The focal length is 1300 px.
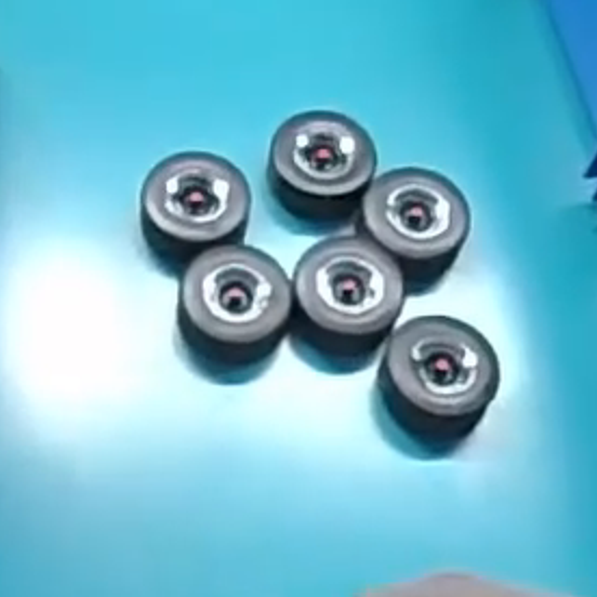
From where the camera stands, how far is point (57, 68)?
74.6 cm

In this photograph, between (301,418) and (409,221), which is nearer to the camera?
(409,221)

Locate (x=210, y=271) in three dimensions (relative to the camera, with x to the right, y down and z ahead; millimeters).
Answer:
(-29, -9, 435)

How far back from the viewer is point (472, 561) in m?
0.57

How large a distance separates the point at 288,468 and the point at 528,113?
7.91 inches

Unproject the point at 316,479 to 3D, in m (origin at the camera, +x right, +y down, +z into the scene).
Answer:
(0.008, 0.084, 0.616)

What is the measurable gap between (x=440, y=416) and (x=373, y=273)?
0.05 meters

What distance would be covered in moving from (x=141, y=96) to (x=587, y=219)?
0.33m

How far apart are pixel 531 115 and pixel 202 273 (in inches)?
7.40

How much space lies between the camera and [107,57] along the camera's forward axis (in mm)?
759

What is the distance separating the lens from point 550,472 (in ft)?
1.71

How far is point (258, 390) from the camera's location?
0.65 meters

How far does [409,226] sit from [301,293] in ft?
0.17

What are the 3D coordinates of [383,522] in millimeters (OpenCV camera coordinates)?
(38, 101, 601)

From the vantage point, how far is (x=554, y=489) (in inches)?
20.30

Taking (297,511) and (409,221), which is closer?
(409,221)

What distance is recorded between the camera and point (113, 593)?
0.57 meters

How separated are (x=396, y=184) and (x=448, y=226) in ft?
0.07

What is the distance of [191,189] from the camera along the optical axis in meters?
0.45

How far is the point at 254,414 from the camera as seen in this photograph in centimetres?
64.6
